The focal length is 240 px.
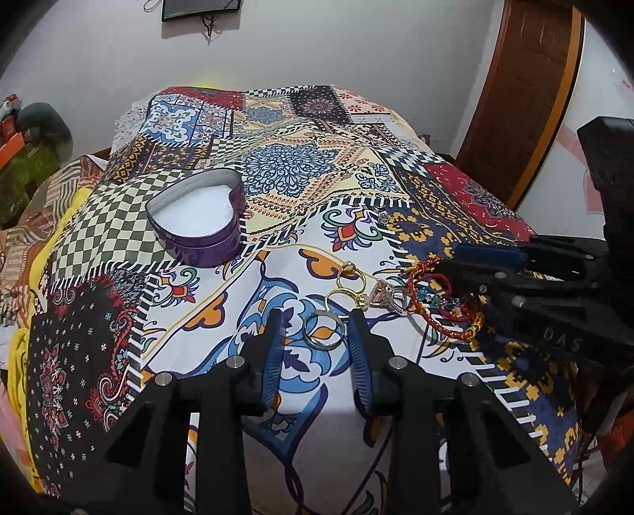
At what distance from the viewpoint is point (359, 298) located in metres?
0.139

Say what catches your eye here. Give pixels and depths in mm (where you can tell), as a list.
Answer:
- stone-set ring (386, 297)
- silver ring (323, 334)
- brown wooden door (523, 99)
- purple heart-shaped tin (198, 222): 188 mm
- dark screen (199, 8)
- plain white wall (317, 47): 1001 mm

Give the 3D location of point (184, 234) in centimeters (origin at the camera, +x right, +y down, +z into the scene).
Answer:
(-10.8, -1.7, 17.7)

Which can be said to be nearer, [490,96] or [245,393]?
[245,393]

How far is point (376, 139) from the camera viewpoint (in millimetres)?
519

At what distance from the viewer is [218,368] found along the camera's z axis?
73mm

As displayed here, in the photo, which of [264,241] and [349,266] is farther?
[264,241]

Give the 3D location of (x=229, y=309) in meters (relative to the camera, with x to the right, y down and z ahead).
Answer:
(-0.062, 0.038, 0.160)

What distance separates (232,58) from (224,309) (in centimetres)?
137.6

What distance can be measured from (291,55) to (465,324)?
4.815 feet

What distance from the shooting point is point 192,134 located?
0.404m

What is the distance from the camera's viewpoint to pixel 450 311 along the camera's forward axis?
0.129 m

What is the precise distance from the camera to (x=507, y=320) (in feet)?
0.295

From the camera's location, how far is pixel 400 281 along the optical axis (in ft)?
0.490

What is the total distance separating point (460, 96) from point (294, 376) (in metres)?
2.262

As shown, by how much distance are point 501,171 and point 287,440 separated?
2093 mm

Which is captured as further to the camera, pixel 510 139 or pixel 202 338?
pixel 510 139

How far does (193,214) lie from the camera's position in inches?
7.70
